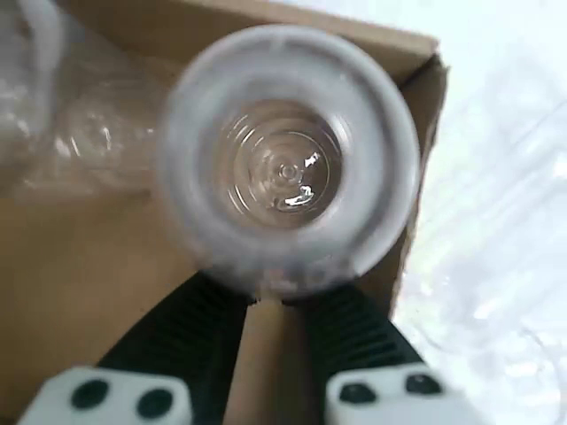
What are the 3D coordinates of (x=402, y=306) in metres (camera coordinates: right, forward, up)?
(0.043, 0.155, -0.036)

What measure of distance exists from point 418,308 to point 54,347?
0.148 meters

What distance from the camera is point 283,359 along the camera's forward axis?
15.8 cm

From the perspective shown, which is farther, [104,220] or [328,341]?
[104,220]

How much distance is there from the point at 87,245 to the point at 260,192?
80 mm

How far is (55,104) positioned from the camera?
14.9 centimetres

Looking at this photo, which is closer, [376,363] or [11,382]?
[376,363]

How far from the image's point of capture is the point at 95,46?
14.7cm

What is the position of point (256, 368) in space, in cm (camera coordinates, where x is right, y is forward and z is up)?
(-1.4, 15.9, -6.2)

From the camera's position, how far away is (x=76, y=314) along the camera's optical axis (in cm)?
16.3

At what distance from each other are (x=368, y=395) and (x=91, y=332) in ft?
0.431

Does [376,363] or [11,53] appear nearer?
[376,363]

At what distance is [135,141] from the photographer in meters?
0.152

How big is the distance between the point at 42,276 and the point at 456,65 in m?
0.181

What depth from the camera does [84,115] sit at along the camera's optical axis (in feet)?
0.496

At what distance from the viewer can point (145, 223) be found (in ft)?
0.529

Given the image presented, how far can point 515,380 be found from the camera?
158mm

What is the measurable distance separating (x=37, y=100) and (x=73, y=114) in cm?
1.3

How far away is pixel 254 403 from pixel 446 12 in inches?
6.54

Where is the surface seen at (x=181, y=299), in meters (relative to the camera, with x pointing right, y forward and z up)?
(-0.029, 0.106, -0.023)

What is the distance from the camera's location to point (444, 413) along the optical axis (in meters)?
0.071
